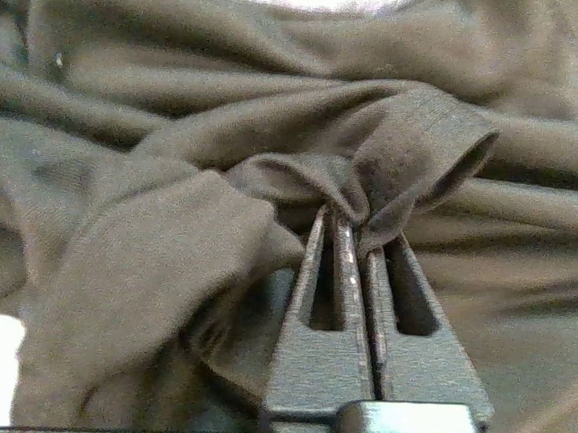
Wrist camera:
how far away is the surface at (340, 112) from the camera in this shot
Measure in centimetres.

14 centimetres or so.

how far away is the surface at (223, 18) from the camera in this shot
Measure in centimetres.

15 centimetres or so.

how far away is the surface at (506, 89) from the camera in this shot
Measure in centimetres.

16 centimetres or so.

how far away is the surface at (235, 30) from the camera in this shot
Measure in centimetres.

15 centimetres or so.

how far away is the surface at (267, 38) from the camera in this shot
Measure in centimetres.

15 centimetres or so.

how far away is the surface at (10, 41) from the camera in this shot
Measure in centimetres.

16 centimetres or so.

